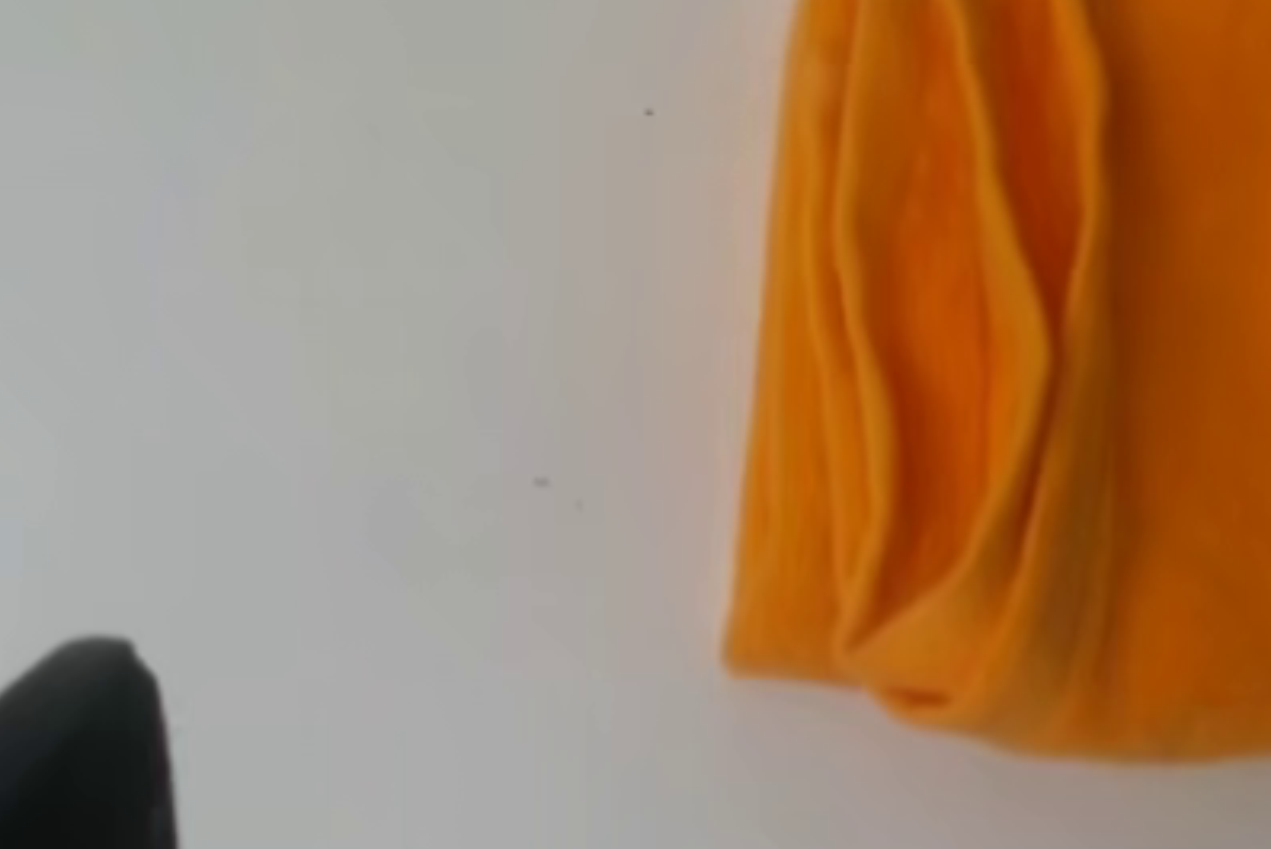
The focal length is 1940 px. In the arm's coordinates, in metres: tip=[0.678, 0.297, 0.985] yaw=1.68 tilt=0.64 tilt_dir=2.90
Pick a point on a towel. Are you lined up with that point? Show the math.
Towel: at (1205, 328)
Going straight down, the gripper lands at: (396, 635)
Offset right in the image ≈ 0.147 m
Offset up in the image ≈ 0.056 m
Image right, in the arm's axes = (cos(yaw), sin(yaw)) = (cos(1.68), sin(1.68)) = (-0.109, 0.994)
Image up, in the arm's axes = (-sin(yaw), cos(yaw)) = (-0.994, -0.109)
Move = offset right × image right + offset up × image up = 0.147 × (-0.109, 0.994) + 0.056 × (-0.994, -0.109) = (-0.072, 0.140) m
New position = tip + move = (0.678, 0.297) + (-0.072, 0.140) = (0.606, 0.437) m
Length of the move = √((-0.072)² + 0.140²) = 0.157 m
Lined up (within 0.02 m)? 0.157 ≥ 0.02, so no
